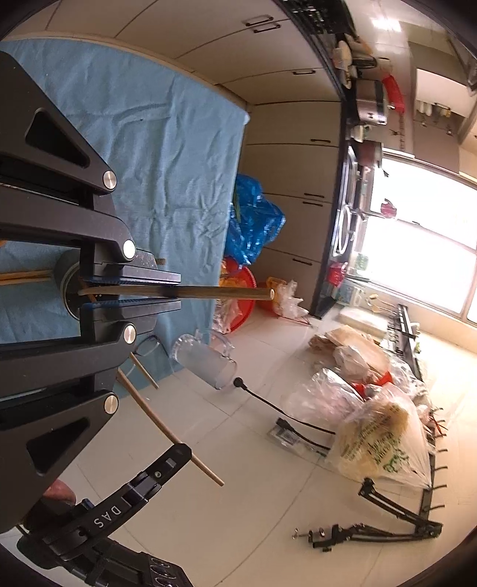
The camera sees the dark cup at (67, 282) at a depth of 8.3 in.
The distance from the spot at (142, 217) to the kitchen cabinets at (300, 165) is 47.5 in.
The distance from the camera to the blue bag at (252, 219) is 33.3 in.
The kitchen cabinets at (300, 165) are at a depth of 47.0 in.
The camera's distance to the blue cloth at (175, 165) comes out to 14.6 in.
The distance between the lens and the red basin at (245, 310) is 39.5 in.
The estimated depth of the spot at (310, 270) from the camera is 52.2 in.
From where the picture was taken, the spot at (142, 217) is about 14.2 in away.
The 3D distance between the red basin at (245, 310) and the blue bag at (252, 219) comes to 15.6 in.
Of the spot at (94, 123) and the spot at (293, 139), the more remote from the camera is the spot at (293, 139).
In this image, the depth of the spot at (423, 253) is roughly 51.2 in.
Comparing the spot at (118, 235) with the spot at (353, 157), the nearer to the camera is the spot at (118, 235).
